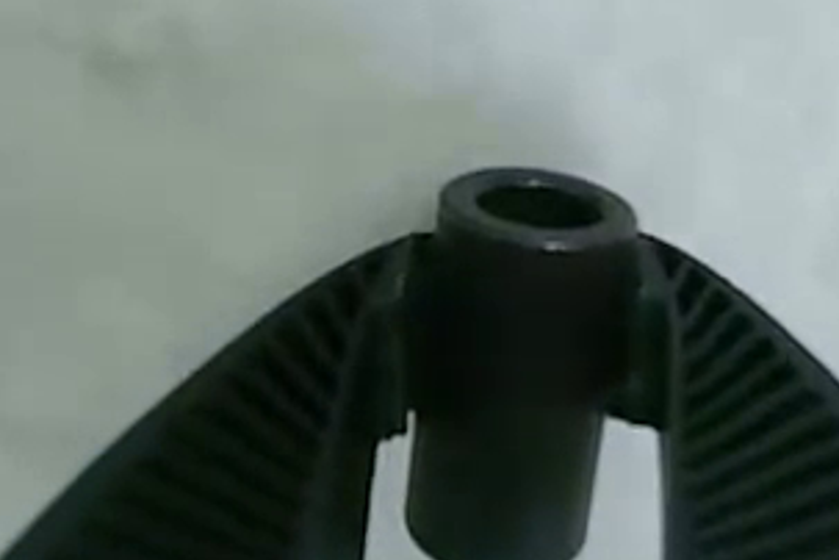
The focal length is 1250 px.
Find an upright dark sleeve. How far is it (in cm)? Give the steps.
Location: (516, 406)
Edge pixels: (408, 375), (641, 375)
Size in pixels = 641 - 408 = 233 px
Real size ≈ 2.2 cm
Depth = focal length * real size / size in pixels = 1250 * 2.2 / 233 = 11.8 cm
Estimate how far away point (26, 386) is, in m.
0.135
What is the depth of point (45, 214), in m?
0.130
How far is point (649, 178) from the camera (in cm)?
13.0
